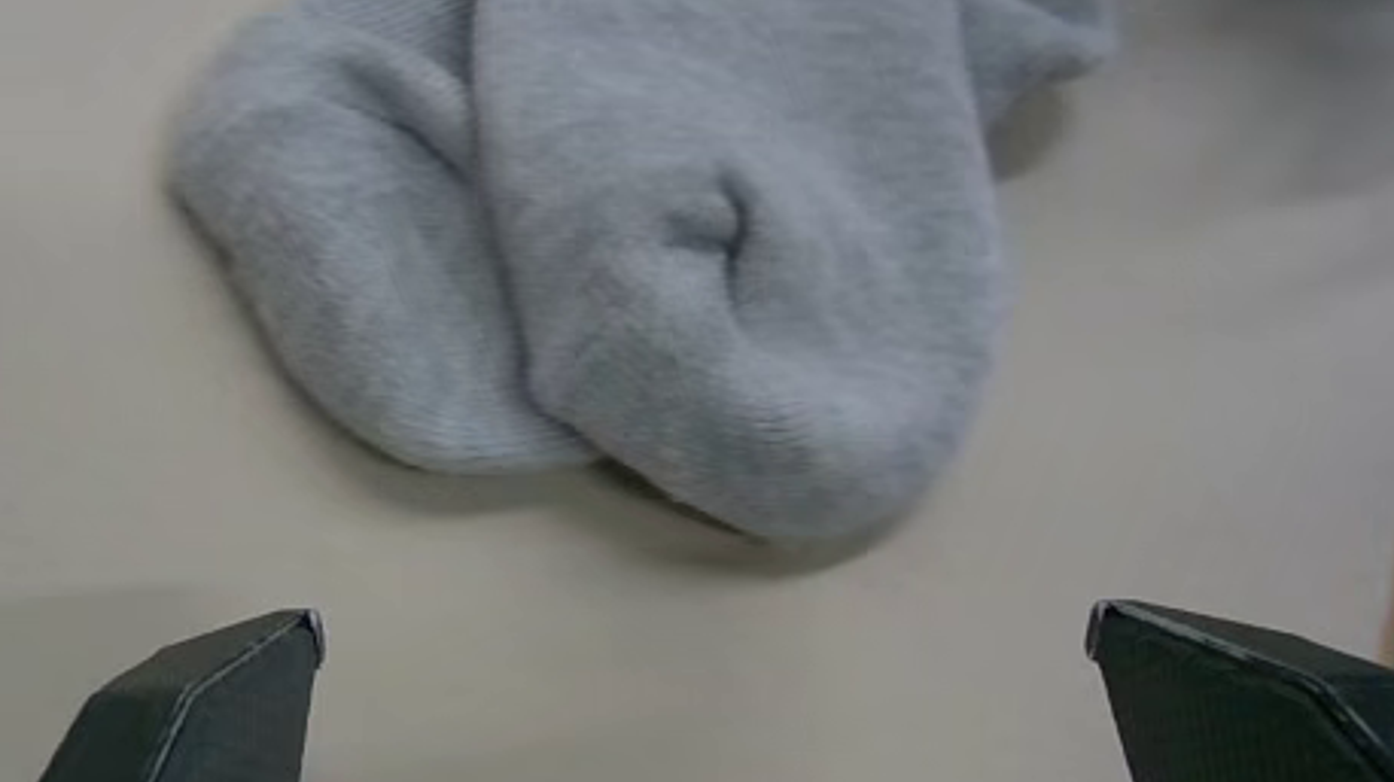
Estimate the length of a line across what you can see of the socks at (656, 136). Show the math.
Actual span ≈ 10.6 cm
Edges: (224, 47), (993, 207)
Span in pixels = √((993 − 224)² + (207 − 47)²) = 785 px
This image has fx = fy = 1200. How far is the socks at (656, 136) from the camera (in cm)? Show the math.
Distance = focal length × actual span / span in pixels = 1200 × 10.6 / 785 = 16.2 cm
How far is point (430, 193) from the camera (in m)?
0.14
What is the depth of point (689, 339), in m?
0.14
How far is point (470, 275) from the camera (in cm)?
14.2
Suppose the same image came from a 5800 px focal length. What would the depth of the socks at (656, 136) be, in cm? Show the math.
Distance = focal length × actual span / span in pixels = 5800 × 10.6 / 785 = 78.3 cm
